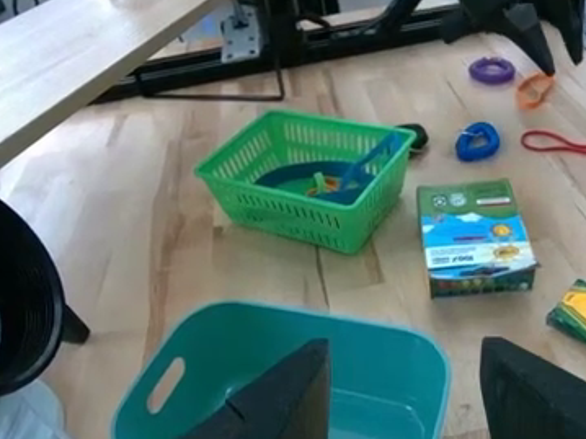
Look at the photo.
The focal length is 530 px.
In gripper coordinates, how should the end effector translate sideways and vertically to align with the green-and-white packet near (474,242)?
7 centimetres right / 5 centimetres down
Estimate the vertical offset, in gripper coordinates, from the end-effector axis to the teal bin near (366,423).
13 centimetres down
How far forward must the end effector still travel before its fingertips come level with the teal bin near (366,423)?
About 15 centimetres
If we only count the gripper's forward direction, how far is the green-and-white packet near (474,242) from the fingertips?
About 25 centimetres
